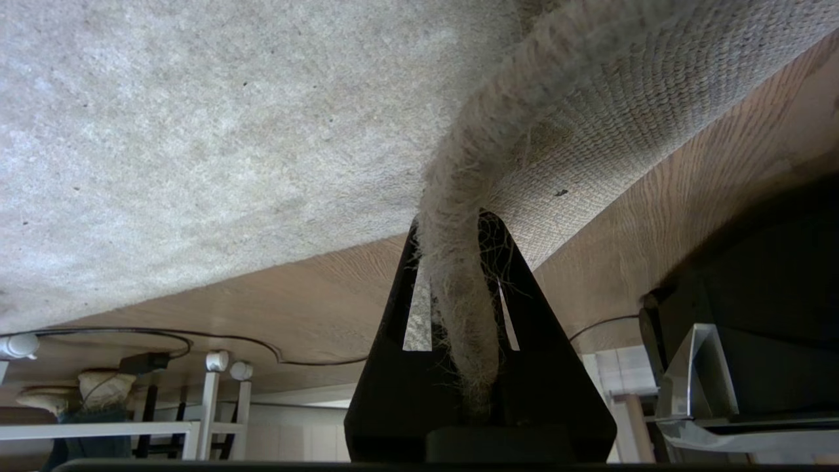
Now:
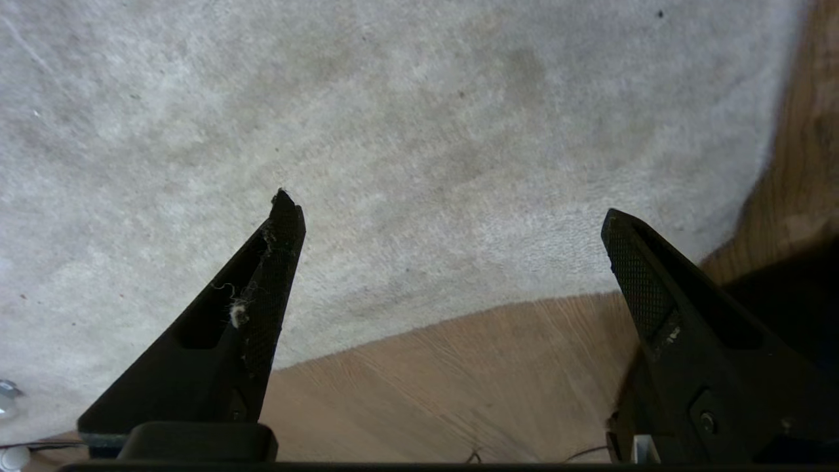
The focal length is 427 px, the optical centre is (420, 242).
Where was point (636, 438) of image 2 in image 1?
[696, 326]
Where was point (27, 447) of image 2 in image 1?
[33, 334]
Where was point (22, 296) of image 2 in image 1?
out of view
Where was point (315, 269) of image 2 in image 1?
[340, 149]
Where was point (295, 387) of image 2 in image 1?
[314, 277]
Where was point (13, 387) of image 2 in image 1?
out of view
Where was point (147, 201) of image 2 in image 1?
[64, 48]
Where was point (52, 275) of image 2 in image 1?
out of view
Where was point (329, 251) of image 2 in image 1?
[360, 124]
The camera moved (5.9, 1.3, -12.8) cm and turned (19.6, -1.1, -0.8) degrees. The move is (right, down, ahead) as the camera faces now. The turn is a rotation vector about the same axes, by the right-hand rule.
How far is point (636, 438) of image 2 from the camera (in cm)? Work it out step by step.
Match in image 1: (696, 326)
Lens distortion: small
Corrected for the turn = (696, 326) rotated by (-19.6, 1.1, 0.8) degrees = (747, 503)
Disparity in x = 747 - 636 = 111 px
Pixels from centre = 747 - 420 = 327 px
Depth = (focal length × move right - pixels from centre × move ahead) / disparity = (427 × 5.9 - 327 × (-12.8)) / 111 = (2519.3 - (-4185.6)) / 111 = 6704.9 / 111 = 60.4 cm
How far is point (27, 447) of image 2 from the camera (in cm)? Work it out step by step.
Match in image 1: (33, 334)
Lens distortion: small
Corrected for the turn = (33, 334) rotated by (-19.6, 1.1, 0.8) degrees = (-9, 496)
Disparity in y = 496 - 447 = 49 px
Pixels from centre = 496 - 242 = 254 px
Depth = (focal length × move down - pixels from centre × move ahead) / disparity = (427 × 1.3 - 254 × (-12.8)) / 49 = (555.1 - (-3251.2)) / 49 = 3806.3 / 49 = 77.7 cm
